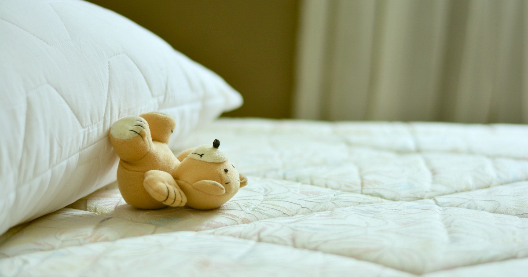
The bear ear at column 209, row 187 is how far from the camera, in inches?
24.5 inches
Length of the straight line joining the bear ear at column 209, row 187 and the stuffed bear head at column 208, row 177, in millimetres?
16 millimetres
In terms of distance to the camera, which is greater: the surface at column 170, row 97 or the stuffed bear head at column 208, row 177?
The surface at column 170, row 97
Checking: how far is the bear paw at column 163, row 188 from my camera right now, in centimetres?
60.3 centimetres
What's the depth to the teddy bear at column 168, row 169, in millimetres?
666 millimetres
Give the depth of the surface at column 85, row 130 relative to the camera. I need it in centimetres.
62.6 centimetres
